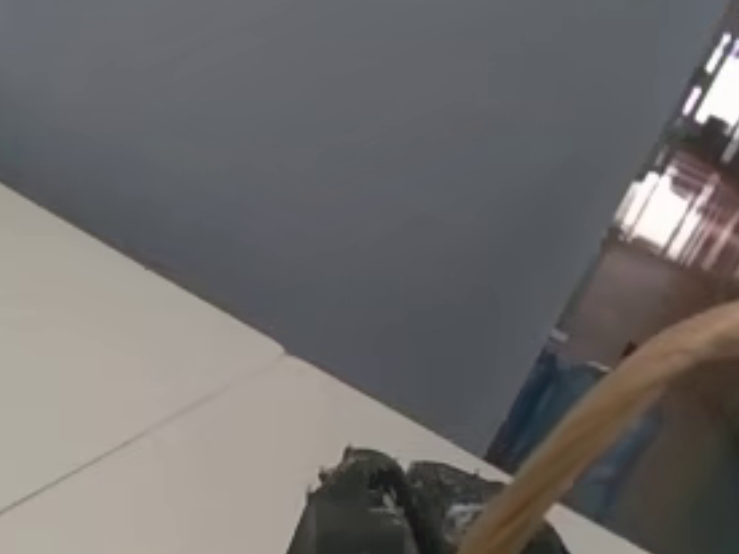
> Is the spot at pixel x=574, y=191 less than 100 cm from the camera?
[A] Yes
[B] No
A
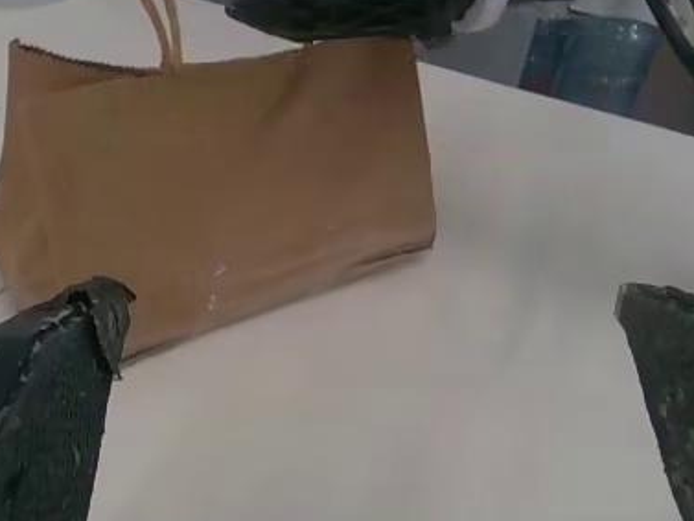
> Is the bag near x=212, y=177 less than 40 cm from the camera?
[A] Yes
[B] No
A
